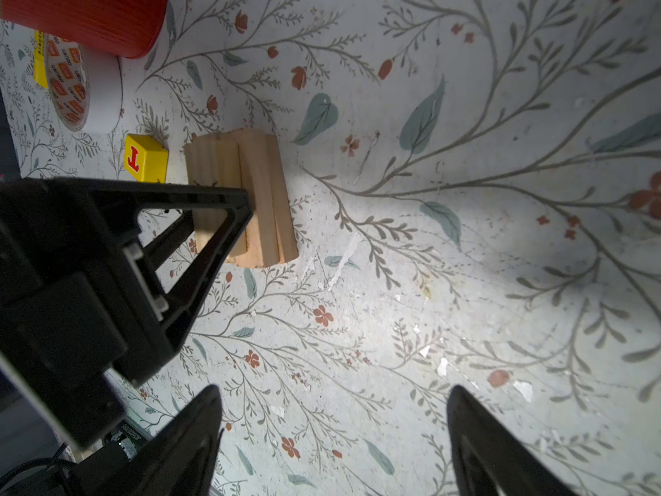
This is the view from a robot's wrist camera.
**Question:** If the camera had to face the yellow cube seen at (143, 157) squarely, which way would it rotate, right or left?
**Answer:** left

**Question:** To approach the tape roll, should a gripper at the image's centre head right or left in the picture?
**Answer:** left

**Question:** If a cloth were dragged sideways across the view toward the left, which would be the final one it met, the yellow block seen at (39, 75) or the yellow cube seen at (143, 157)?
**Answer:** the yellow block

